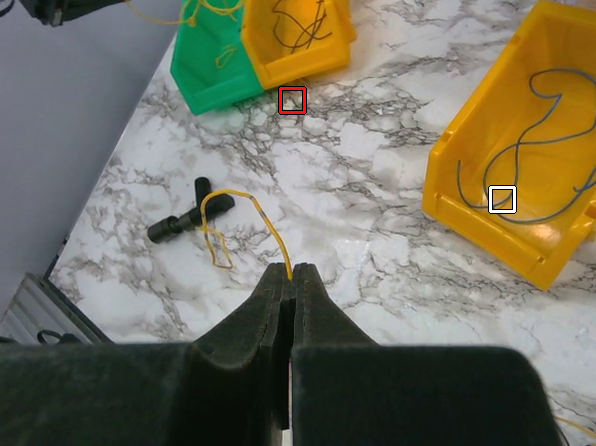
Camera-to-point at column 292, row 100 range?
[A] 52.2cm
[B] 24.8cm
[A]
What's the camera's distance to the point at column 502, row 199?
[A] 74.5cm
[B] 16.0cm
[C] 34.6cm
[C]
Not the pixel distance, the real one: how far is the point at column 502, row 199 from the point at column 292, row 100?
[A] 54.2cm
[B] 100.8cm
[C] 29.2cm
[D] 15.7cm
[C]
